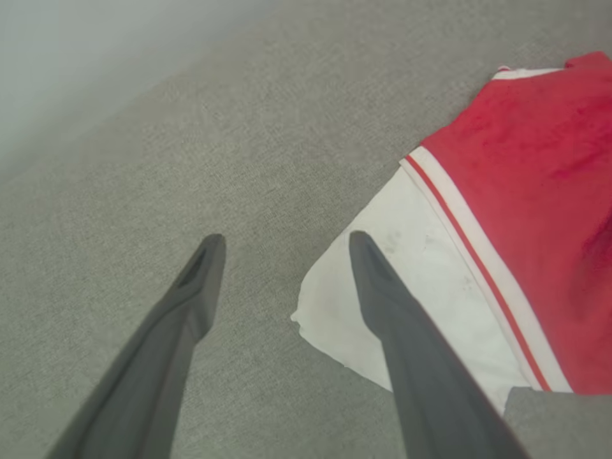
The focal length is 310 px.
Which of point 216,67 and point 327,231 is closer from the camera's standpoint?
point 327,231

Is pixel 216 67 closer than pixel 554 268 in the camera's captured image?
No

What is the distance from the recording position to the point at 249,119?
0.768ft

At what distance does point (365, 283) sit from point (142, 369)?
5.7 centimetres

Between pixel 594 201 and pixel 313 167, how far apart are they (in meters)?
0.18

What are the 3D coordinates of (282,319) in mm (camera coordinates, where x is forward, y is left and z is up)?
(202, 16, -57)

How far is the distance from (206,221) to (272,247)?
5.2 centimetres

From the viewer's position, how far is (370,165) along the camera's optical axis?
0.700 ft

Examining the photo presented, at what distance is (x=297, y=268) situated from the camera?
20.7cm

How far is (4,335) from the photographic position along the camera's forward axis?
22.3 cm

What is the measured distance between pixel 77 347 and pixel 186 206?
12.4 cm

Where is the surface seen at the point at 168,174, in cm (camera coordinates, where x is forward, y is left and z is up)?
(23.4, 10.5, 4.2)

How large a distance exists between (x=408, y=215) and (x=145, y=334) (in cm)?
17.3

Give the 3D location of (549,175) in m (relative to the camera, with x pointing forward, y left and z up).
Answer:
(0.199, -0.157, 0.035)

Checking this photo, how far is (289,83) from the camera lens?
0.775 ft

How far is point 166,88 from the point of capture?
10.05 inches

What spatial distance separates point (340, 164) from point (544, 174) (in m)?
0.13

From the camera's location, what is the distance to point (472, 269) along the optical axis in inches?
7.65

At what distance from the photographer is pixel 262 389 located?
7.69 inches

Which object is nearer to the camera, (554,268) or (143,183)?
(554,268)

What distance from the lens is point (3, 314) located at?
22.7cm
